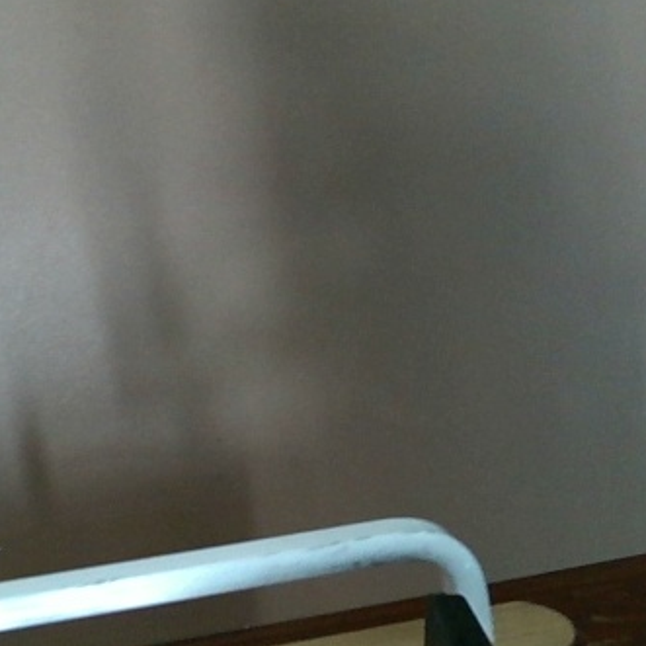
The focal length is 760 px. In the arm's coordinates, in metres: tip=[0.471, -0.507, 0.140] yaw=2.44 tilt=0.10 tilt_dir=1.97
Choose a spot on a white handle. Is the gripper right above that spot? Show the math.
White handle: pixel (170, 578)
Where the gripper would land: (203, 589)
Gap right in the image ≈ -0.007 m
Gap up in the image ≈ 0.003 m
Image right, in the arm's axes = (cos(yaw), sin(yaw)) = (cos(2.44), sin(2.44)) = (-0.764, 0.645)
Image up, in the arm's axes = (-sin(yaw), cos(yaw)) = (-0.645, -0.764)
Move = gap right × image right + gap up × image up = -0.007 × (-0.764, 0.645) + 0.003 × (-0.645, -0.764) = (0.003, -0.007) m
New position = tip + move = (0.471, -0.507) + (0.003, -0.007) = (0.474, -0.514) m
Length of the move = √(0.003² + (-0.007)²) = 0.008 m
Lined up (within 0.02 m)? 0.008 < 0.02, so yes
